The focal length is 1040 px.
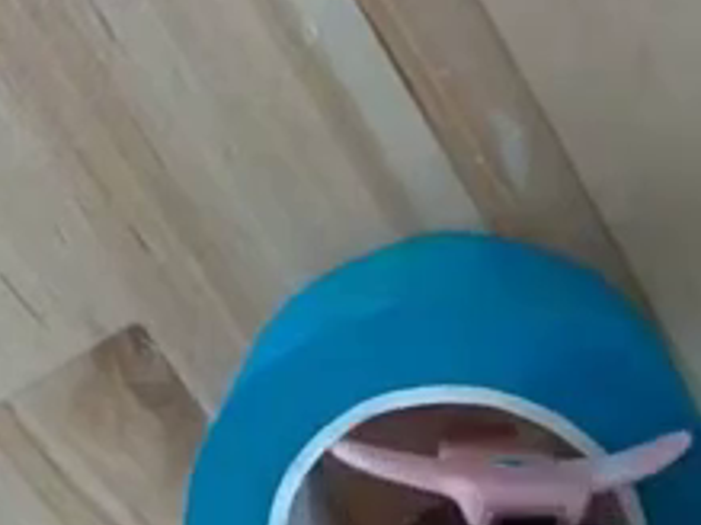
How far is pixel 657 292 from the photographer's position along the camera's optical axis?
0.133m

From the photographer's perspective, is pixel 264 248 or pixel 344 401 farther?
pixel 264 248

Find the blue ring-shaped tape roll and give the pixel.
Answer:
(465,315)

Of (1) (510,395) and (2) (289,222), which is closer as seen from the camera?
(1) (510,395)

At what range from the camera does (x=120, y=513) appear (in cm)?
15.0

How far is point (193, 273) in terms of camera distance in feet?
0.456

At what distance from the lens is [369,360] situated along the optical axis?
11.5 centimetres

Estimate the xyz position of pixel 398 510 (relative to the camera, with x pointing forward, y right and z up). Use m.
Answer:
(0.132, 0.006, -0.032)

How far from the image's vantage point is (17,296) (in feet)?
0.468

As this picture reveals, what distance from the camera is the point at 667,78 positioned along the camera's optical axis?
12.6 cm

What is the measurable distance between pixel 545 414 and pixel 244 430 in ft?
0.112

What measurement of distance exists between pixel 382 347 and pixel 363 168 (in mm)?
28

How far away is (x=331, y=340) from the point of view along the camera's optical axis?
0.115m

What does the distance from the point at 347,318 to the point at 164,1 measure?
46 millimetres

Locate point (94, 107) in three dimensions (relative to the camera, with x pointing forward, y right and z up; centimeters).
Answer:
(13.5, -3.2, 1.9)

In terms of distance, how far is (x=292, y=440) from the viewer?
0.117 metres

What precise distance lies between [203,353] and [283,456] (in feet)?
0.095
